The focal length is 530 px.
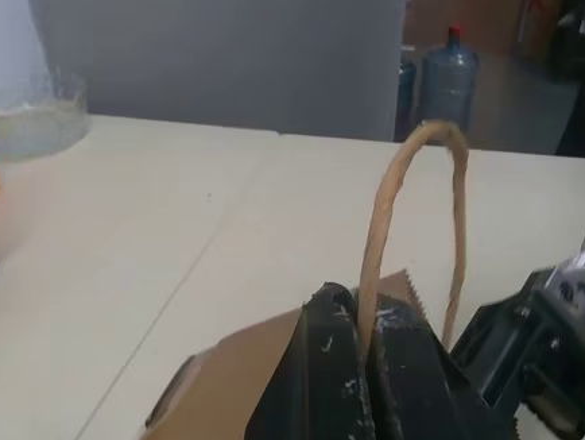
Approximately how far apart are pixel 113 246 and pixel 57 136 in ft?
0.777

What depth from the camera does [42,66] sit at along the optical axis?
775mm

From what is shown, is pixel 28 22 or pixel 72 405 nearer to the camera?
pixel 72 405

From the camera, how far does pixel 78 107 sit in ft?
2.169

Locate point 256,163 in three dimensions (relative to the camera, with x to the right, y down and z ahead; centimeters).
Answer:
(-4.0, -6.2, 60.7)

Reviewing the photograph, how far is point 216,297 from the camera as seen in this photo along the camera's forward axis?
412mm

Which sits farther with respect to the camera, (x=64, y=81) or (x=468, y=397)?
(x=64, y=81)

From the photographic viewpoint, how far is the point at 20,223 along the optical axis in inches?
19.77

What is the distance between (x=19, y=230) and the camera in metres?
0.493

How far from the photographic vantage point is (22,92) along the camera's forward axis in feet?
2.306

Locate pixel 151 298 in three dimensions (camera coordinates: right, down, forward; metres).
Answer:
(-0.109, 0.062, 0.412)

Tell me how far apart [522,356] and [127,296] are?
1.104 ft

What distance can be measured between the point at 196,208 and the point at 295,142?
0.187m

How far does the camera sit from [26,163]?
0.610m

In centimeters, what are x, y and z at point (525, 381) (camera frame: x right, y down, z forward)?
(6.4, 4.4, 14.1)

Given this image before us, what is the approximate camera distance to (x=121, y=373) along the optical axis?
0.350m

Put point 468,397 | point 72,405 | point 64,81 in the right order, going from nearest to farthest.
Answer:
point 468,397
point 72,405
point 64,81

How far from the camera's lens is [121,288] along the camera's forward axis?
423mm

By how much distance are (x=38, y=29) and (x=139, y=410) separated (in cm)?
62.7

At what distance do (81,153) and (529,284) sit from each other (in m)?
0.580

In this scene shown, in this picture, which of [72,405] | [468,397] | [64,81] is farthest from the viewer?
[64,81]

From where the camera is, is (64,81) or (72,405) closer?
(72,405)

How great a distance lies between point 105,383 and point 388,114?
64.7 centimetres
